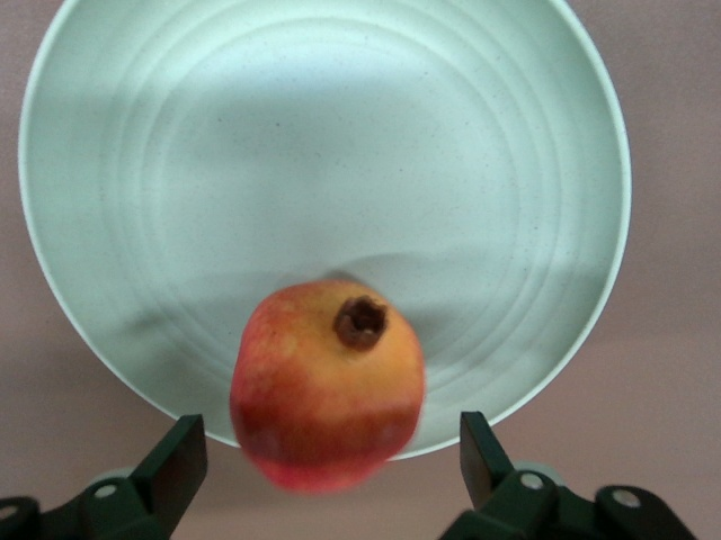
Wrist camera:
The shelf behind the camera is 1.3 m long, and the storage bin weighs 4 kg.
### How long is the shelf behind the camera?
The shelf behind the camera is 1.3 m long.

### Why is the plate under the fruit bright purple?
It's actually pale mint green.

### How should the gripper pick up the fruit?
Gently, gripping around its sides.

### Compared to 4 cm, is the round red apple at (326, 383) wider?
yes

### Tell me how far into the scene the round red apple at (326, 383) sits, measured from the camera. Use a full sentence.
The distance between the camera and the round red apple at (326, 383) comes out to 15.4 cm.

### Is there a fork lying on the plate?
No, there is no fork on the plate.

